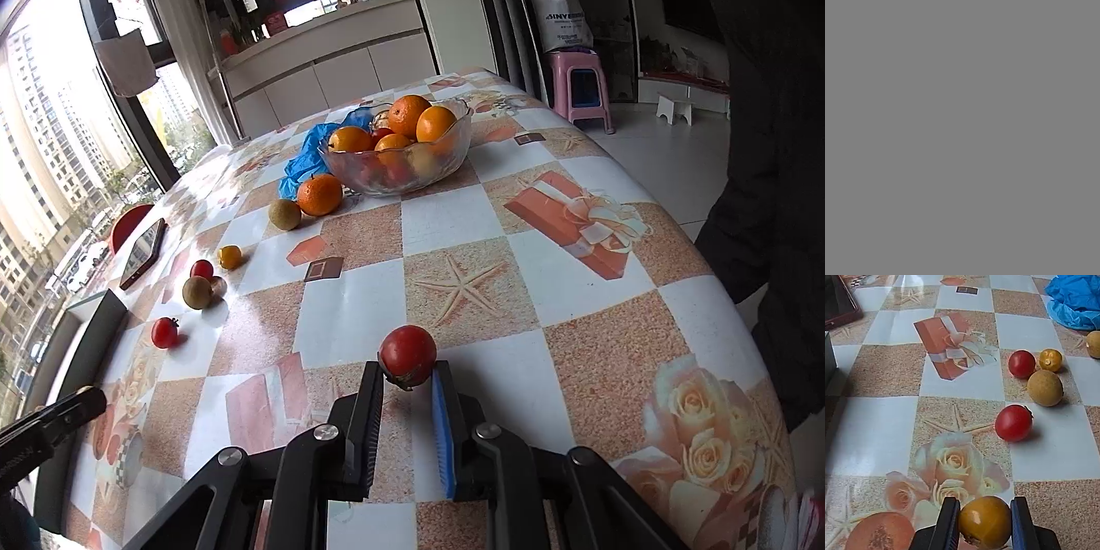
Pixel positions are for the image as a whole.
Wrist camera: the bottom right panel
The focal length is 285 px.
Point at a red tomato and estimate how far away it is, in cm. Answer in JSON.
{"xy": [1014, 423], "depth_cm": 17.7}
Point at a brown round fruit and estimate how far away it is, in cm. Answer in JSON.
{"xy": [1045, 388], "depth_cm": 19.6}
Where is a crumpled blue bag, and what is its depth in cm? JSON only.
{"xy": [1082, 299], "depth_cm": 28.5}
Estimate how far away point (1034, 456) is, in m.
0.183
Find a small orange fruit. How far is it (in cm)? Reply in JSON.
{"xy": [1050, 359], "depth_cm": 22.8}
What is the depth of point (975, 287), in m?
0.326
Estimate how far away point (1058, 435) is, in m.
0.196
